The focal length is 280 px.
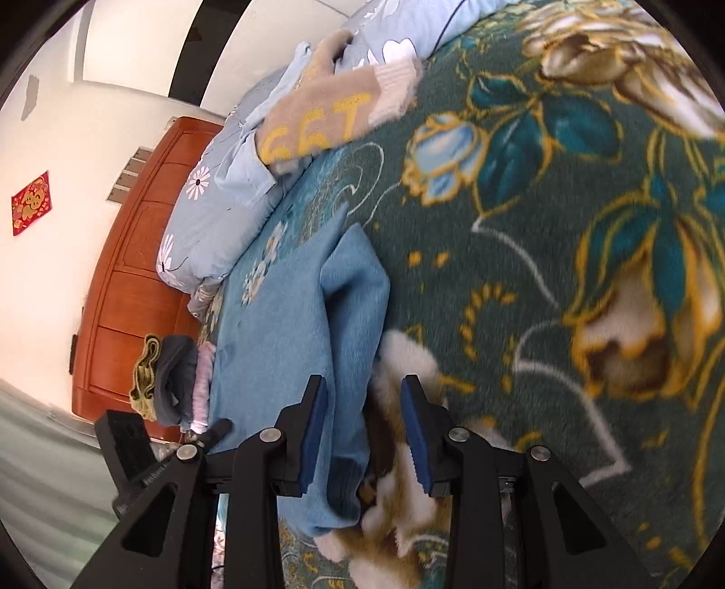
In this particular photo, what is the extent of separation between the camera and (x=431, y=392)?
11.6 cm

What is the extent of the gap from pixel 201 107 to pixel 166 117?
270mm

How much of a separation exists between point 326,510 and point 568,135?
20.6 cm

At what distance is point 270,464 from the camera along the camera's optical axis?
0.224 feet

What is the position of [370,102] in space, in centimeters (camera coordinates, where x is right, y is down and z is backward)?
(0.9, -22.1, -23.1)

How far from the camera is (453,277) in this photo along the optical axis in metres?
0.122

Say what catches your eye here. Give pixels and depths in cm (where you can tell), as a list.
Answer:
- pillows [209, 226]
- blanket [566, 226]: 7.9 cm
- doubled strip [357, 317]: 15.1 cm

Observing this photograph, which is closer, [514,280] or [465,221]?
[514,280]

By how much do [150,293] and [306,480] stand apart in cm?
128.0

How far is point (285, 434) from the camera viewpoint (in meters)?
0.081

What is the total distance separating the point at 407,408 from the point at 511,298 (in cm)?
5.8

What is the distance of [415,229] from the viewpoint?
15.3 centimetres

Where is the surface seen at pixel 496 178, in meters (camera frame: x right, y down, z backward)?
(0.064, -0.064, -0.110)

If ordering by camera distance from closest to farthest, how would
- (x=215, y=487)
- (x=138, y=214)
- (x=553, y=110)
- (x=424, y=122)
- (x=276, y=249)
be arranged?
1. (x=215, y=487)
2. (x=553, y=110)
3. (x=424, y=122)
4. (x=276, y=249)
5. (x=138, y=214)

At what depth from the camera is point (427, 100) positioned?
17.3 centimetres

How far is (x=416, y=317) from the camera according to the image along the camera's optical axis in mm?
135

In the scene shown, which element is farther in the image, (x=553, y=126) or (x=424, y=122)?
(x=424, y=122)

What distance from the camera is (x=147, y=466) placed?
19.6cm
